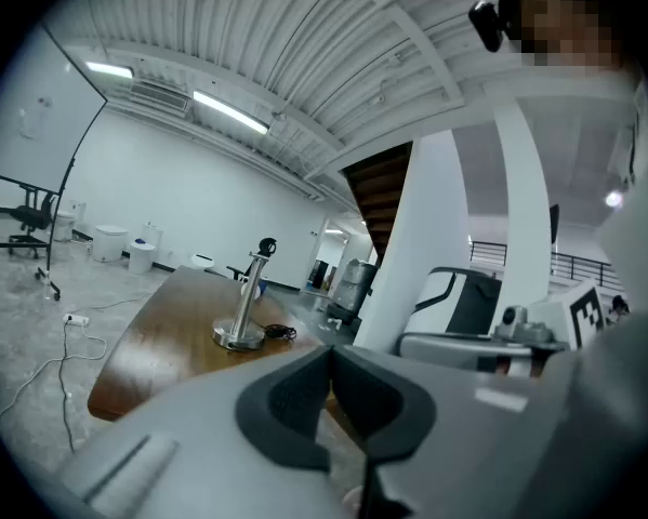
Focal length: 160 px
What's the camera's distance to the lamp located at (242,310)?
0.39 metres.
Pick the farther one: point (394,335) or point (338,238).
Point (338,238).
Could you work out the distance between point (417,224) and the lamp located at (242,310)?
1.47 metres.
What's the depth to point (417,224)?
1.33 metres.
